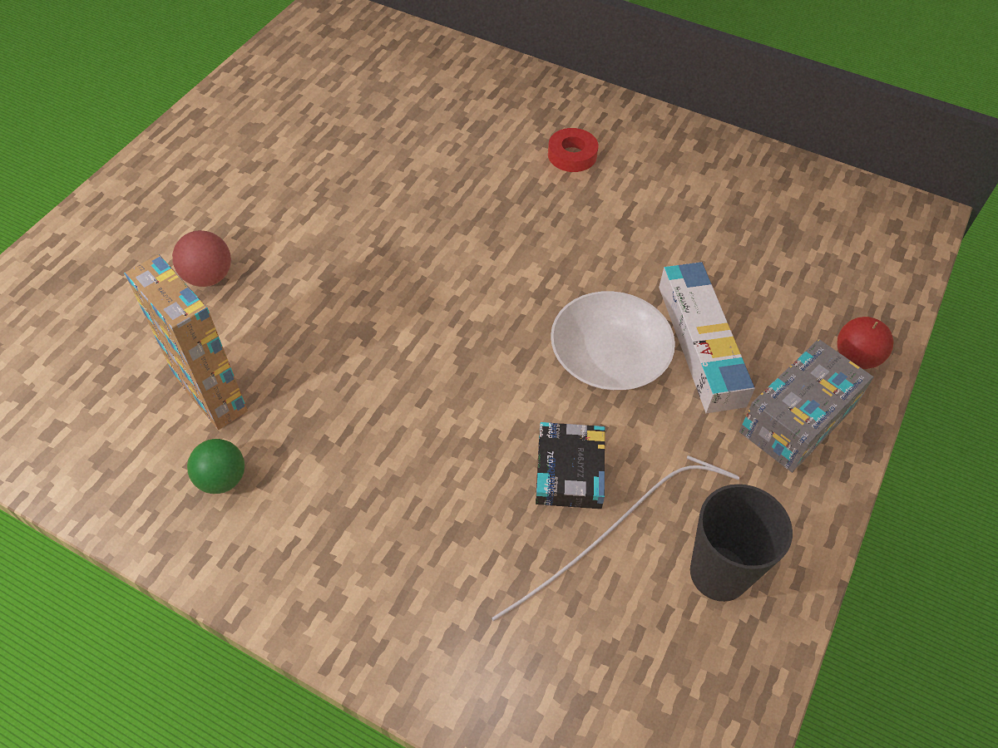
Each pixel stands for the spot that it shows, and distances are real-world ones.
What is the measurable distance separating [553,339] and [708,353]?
17.5 cm

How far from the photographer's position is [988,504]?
5.552 feet

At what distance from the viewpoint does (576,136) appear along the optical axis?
125.0 cm

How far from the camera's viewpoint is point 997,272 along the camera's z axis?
2025 mm

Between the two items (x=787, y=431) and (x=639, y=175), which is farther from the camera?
(x=639, y=175)

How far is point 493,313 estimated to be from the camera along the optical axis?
1094mm

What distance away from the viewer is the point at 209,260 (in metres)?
1.06

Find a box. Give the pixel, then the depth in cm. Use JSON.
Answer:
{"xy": [570, 465], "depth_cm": 94.3}

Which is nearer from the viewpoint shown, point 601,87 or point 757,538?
point 757,538

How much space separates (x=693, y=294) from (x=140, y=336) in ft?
2.13

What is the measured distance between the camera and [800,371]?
977 millimetres

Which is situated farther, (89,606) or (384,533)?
(89,606)

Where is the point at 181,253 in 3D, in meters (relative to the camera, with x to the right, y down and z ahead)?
(-0.371, -0.140, 1.061)

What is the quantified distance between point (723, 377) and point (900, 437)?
951 millimetres

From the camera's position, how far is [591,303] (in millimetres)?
1077

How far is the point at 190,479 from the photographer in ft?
3.02

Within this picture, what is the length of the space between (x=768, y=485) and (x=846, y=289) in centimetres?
31.0

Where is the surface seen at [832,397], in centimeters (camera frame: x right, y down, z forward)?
(35.2, 2.5, 95.8)
